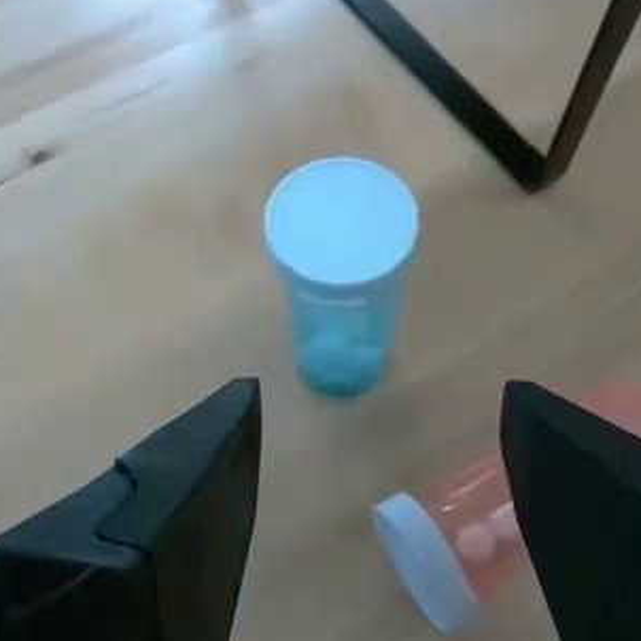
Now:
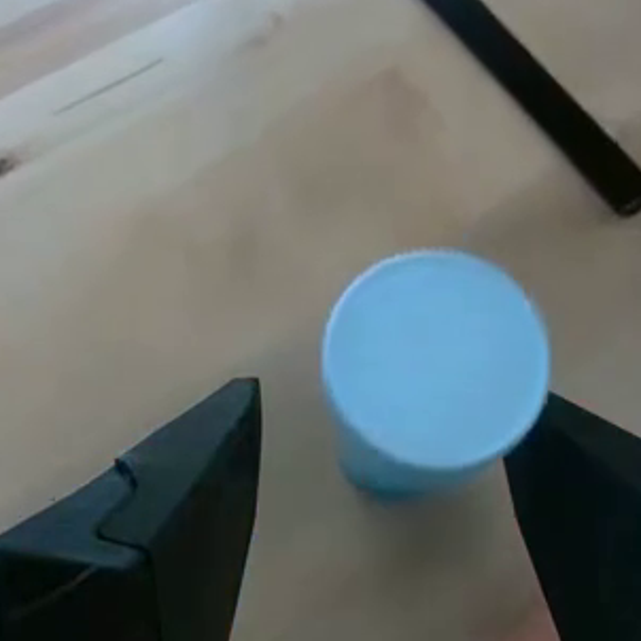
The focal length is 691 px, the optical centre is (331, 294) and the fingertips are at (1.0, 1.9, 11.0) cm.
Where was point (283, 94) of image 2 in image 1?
[264, 103]
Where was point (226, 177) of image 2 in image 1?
[215, 164]
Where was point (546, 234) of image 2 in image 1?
[468, 207]
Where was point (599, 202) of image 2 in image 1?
[511, 183]
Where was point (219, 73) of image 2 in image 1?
[215, 88]
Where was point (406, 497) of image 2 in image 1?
[350, 398]
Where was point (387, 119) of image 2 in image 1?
[344, 121]
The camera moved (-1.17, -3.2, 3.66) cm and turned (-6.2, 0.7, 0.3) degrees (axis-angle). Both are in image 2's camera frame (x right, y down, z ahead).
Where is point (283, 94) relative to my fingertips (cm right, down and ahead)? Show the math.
Match in image 1: (264, 103)
Lens distortion: small
Without the rotation = (264, 103) rotated by (6.2, -0.7, -0.3) degrees = (252, 20)
Shift in y = 20 - 94 = -74 px
Pixels from centre = 20 - 294 = -274 px
Depth = (focal length * move down - pixels from centre * move ahead) / shift = (691 * (-3.2) - (-274) * 3.66) / (-74) = (-2211.2 - (-1002.84)) / (-74) = -1208.36 / (-74) = 16.3 cm
Right of the camera = (x - centre x) * depth / focal length = (283 - 331) * 16.3 / 691 = -1.1 cm
Down from the camera = (y - centre y) * depth / focal length = (94 - 294) * 16.3 / 691 = -4.7 cm
Offset = (right, down, depth) - fingertips = (-1.1, -4.7, 16.3) - (1.0, 1.9, 11.0) = (-2.1, -6.6, 5.3) cm
Between the fingers? no
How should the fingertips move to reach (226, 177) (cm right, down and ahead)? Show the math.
Match in image 1: (215, 164)
Lens distortion: small
Without the rotation = (215, 164) rotated by (6.2, -0.7, -0.3) degrees = (202, 85)
Shift in y = 85 - 177 = -92 px
Pixels from centre = 85 - 294 = -209 px
Depth = (focal length * move down - pixels from centre * move ahead) / shift = (691 * (-3.2) - (-209) * 3.66) / (-92) = (-2211.2 - (-764.94)) / (-92) = -1446.26 / (-92) = 15.7 cm
Right of the camera = (x - centre x) * depth / focal length = (226 - 331) * 15.7 / 691 = -2.4 cm
Down from the camera = (y - centre y) * depth / focal length = (177 - 294) * 15.7 / 691 = -2.7 cm
Offset = (right, down, depth) - fingertips = (-2.4, -2.7, 15.7) - (1.0, 1.9, 11.0) = (-3.4, -4.6, 4.7) cm
Between the fingers? no
